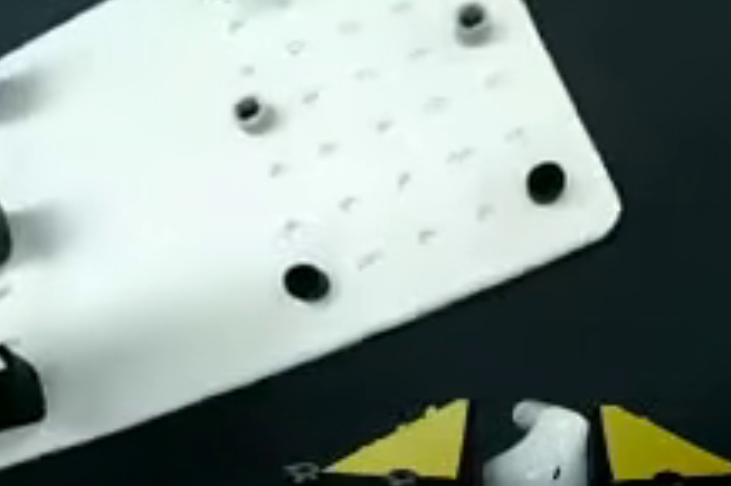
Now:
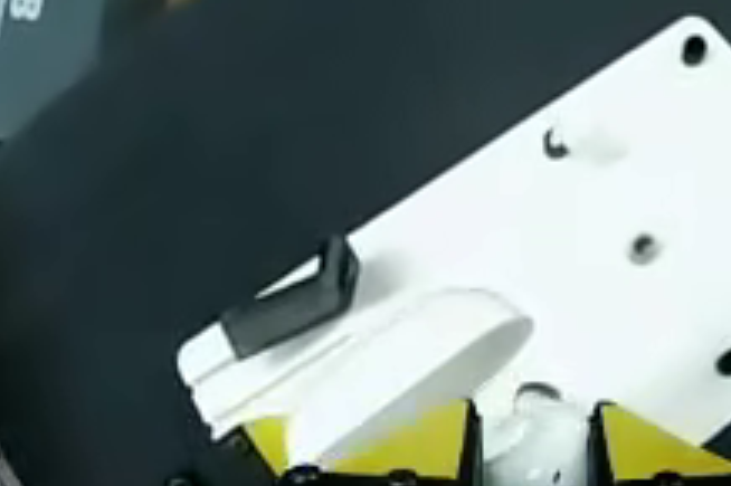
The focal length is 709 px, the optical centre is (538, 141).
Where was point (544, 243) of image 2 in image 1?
[164, 85]
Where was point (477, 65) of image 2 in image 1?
out of view
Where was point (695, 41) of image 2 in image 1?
out of view
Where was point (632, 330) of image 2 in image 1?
[201, 211]
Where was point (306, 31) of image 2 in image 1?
out of view
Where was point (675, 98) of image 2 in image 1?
out of view
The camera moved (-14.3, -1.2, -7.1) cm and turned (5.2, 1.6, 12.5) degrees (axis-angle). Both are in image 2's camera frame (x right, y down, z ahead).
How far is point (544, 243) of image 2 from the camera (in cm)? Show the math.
Same point in image 1: (164, 85)
Lens distortion: too large to triangulate
Depth ≈ 29.7 cm
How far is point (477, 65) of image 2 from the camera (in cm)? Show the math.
Same point in image 1: out of view, so can't triangulate
Depth ≈ 34.4 cm
